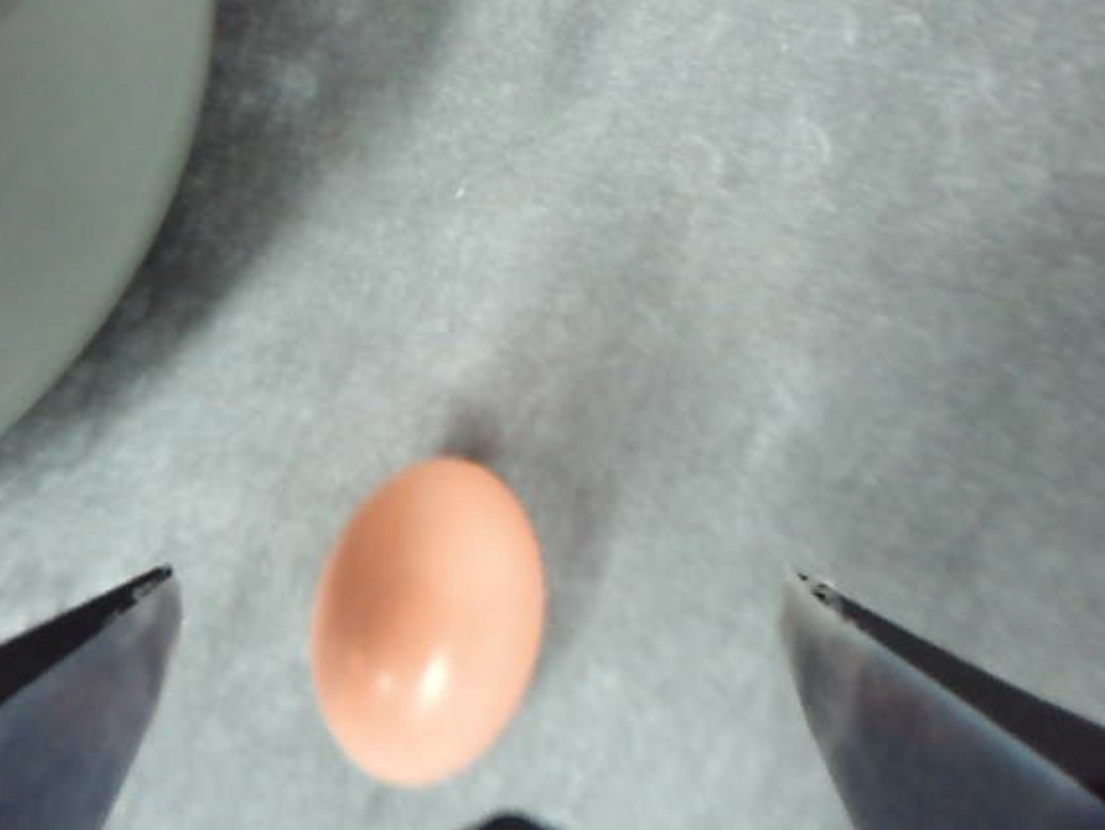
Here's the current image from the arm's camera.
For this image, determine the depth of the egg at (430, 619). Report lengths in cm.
Looks like 15.0 centimetres.
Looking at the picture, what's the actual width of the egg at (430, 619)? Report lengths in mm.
It measures about 42 millimetres.
